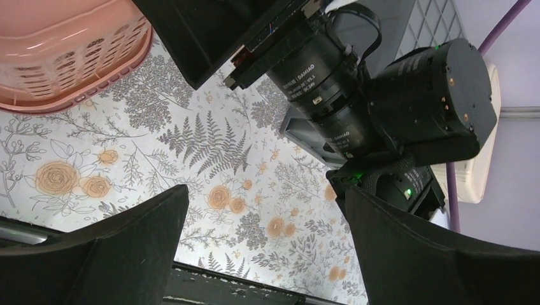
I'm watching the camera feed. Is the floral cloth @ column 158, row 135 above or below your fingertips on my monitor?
Above.
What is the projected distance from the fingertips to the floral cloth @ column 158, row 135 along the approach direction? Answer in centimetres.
18.0 cm.
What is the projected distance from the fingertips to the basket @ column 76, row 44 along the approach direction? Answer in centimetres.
8.5 cm.
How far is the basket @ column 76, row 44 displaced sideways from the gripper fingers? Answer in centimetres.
Left by 12.3 cm.
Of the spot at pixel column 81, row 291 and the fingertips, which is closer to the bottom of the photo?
The spot at pixel column 81, row 291.
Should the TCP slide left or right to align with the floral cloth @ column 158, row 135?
Left.
